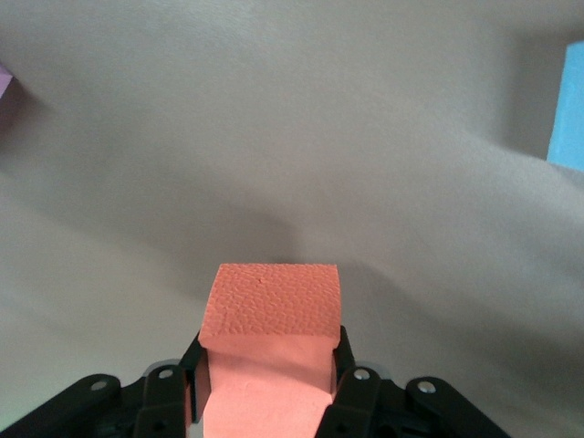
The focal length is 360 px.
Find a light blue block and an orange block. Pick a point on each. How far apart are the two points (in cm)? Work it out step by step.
Light blue block: at (567, 143), depth ≈ 18.1 cm
Orange block: at (270, 328), depth ≈ 13.4 cm
Offset in the image plane ≈ 17.0 cm
Depth offset = 18.1 − 13.4 = 4.7 cm
Distance = √(offset in the image plane² + depth offset²) = √(17.0² + 4.7²) = 17.6 cm
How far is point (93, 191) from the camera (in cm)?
23.7
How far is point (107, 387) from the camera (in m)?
0.107
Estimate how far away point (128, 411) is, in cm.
10.5
